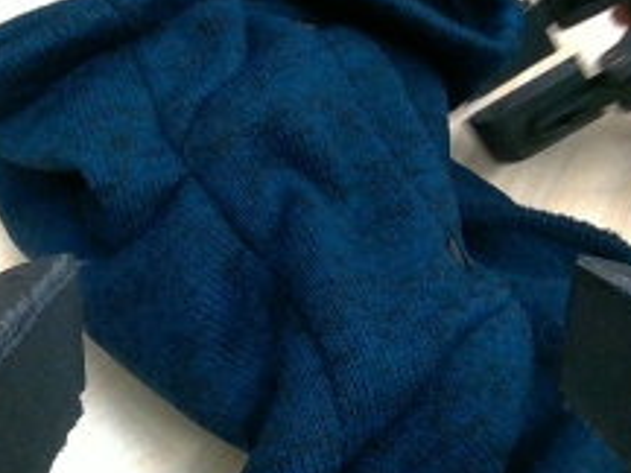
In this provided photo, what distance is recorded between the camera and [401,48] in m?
0.196

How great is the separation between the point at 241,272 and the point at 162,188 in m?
0.030

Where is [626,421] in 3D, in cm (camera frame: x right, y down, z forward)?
(4.1, 2.5, 8.6)

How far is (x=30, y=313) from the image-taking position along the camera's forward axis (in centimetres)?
7.8

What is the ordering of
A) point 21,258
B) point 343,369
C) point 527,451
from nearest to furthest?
point 343,369
point 527,451
point 21,258

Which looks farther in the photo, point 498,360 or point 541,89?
point 541,89

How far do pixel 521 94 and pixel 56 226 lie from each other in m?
0.152

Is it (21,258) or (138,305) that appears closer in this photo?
(138,305)

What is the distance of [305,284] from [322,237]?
13 mm

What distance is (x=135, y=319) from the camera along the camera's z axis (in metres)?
0.160

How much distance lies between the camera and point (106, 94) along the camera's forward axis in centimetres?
16.7

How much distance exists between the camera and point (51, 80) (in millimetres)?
169

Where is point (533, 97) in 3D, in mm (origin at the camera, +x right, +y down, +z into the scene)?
(69, -45, 211)

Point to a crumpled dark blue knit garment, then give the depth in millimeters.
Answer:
(305,252), 153 millimeters

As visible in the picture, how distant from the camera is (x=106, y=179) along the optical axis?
0.157m

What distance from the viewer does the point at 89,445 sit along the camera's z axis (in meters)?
0.174

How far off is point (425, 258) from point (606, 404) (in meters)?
0.072

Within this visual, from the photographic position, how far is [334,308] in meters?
0.147

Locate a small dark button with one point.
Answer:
[454, 249]
